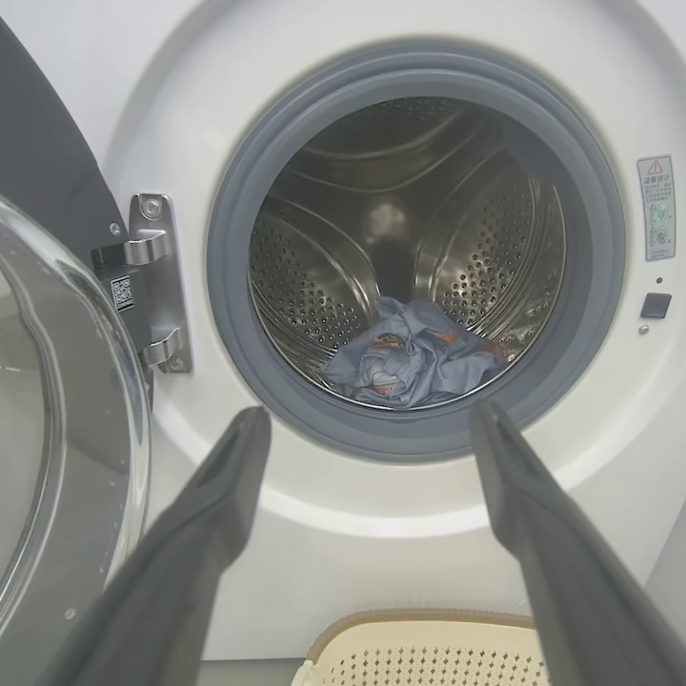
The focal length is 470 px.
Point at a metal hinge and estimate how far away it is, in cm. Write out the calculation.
Location: (135, 263)
Opposite edges: (129, 207), (150, 365)
Apparent size = √((150 - 129)² + (365 - 207)²) = 159 px
Actual size ≈ 11.2 cm
Depth = focal length · actual size / apparent size = 470 · 11.2 / 159 = 33.1 cm
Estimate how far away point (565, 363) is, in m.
0.407
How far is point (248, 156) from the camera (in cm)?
31.5
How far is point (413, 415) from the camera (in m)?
0.474
